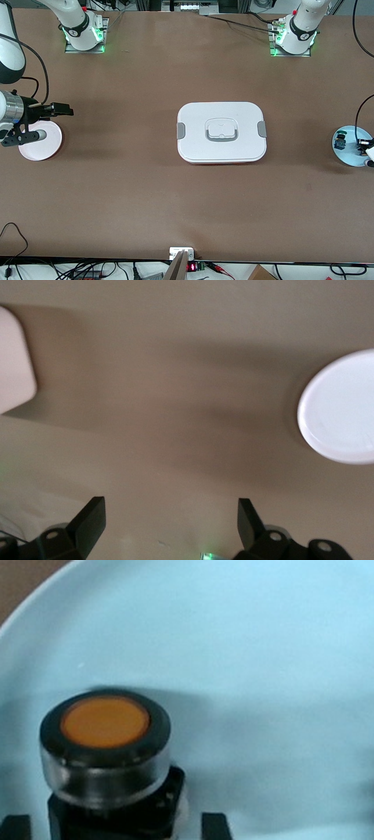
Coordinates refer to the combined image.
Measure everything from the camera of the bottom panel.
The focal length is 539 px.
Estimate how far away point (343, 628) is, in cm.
14.1
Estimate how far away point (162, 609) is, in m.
0.145
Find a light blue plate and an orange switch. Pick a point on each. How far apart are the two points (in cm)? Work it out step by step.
Light blue plate: at (298, 649), depth: about 14.5 cm
Orange switch: at (104, 815), depth: about 14.4 cm
Gap across the image: about 6.9 cm
Depth gap = 14.5 - 14.4 = 0.1 cm
Distance = sqrt(gap across the image^2 + depth gap^2) = sqrt(6.9^2 + 0.1^2) = 6.9 cm
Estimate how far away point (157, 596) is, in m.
0.143
